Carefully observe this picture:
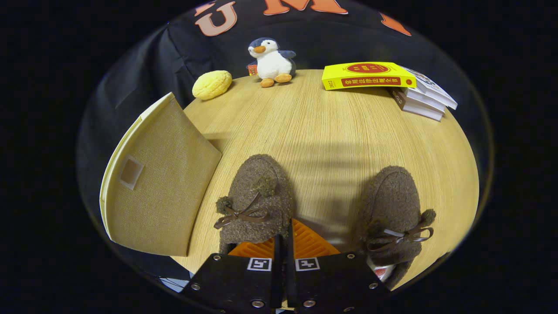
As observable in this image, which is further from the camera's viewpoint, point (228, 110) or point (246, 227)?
point (228, 110)

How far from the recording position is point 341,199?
0.595 feet

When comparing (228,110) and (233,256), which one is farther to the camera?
(228,110)

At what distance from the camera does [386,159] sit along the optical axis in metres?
0.195

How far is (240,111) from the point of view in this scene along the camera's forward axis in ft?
1.178

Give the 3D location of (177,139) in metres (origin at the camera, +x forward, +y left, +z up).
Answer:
(0.161, 0.152, 0.038)

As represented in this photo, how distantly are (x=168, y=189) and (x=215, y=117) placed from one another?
0.309m

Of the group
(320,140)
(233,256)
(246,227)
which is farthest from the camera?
(320,140)

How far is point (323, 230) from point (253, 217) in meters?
0.104

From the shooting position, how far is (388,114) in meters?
0.245

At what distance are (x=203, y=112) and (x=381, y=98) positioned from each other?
0.565 m

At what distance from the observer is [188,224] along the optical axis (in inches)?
7.25

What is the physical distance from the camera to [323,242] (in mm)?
92

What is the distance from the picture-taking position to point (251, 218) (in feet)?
0.369

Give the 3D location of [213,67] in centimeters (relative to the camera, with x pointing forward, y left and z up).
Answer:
(67.2, 47.7, 74.7)

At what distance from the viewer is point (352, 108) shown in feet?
0.910

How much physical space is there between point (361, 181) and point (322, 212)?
0.078 metres

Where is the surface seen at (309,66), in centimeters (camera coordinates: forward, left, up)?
(50.3, -11.8, 50.1)

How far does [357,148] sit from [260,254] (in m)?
0.225

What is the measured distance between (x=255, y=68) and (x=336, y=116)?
0.359 m

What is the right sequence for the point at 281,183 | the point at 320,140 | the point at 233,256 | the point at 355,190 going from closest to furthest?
the point at 233,256 < the point at 281,183 < the point at 355,190 < the point at 320,140

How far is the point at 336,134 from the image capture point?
24.6 cm

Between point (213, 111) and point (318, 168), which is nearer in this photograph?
point (318, 168)
